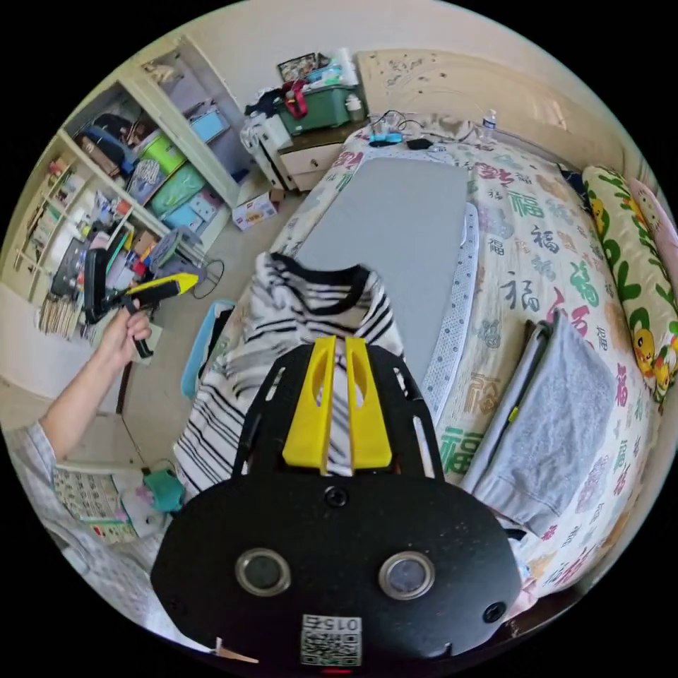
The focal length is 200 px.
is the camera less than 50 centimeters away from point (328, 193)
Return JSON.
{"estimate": false}
